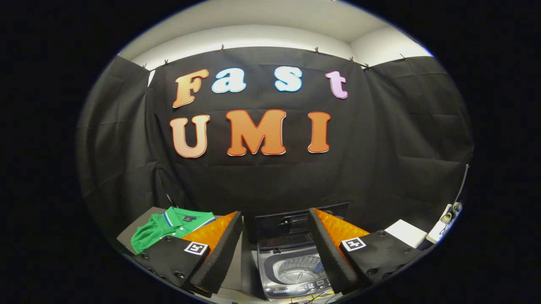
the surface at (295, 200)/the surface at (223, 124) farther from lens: surface at (295, 200)
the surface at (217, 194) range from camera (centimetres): 90
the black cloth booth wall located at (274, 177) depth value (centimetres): 92
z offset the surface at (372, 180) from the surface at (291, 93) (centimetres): 15
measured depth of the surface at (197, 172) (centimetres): 84
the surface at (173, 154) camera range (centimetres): 78
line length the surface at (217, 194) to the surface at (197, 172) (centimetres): 23
